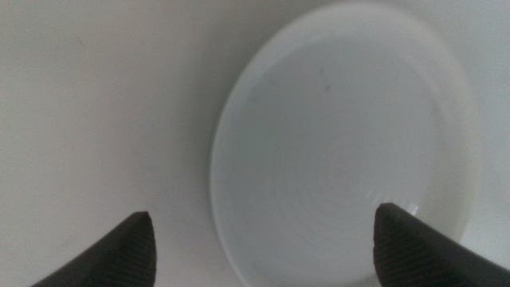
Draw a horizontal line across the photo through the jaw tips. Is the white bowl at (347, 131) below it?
No.
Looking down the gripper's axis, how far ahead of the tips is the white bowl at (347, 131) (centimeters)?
Approx. 11.6 cm.
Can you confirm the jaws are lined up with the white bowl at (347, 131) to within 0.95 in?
no
